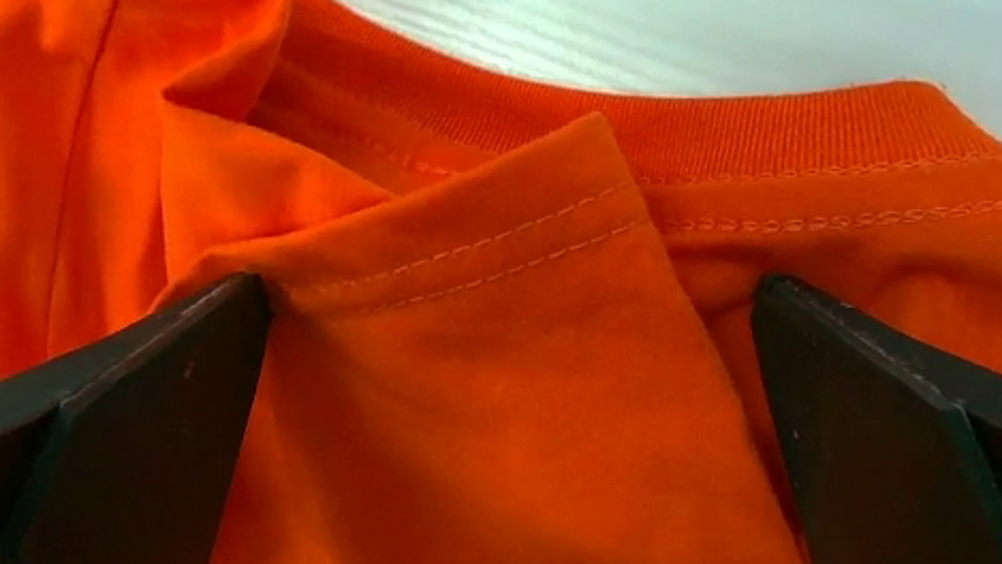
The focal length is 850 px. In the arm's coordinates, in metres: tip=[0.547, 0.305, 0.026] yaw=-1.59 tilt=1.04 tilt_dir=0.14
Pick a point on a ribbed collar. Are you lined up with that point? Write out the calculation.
Ribbed collar: at (770, 131)
Where the gripper would land if it went straight down: (505, 291)
Error right in the image: about 0.046 m
Error up in the image: about 0.026 m
Image right, in the arm's axes = (cos(yaw), sin(yaw)) = (cos(-1.59), sin(-1.59)) = (-0.019, -1.000)
Image up, in the arm's axes = (-sin(yaw), cos(yaw)) = (1.000, -0.019)
Move = error right * image right + error up * image up = 0.046 * (-0.019, -1.000) + 0.026 * (1.000, -0.019) = (0.025, -0.046) m
Goal = tip + move = (0.547, 0.305) + (0.025, -0.046) = (0.572, 0.259) m
Distance to move = sqrt(0.025^2 + (-0.046)^2) = 0.052 m
Lined up (within 0.02 m)? 0.052 >= 0.02, so no
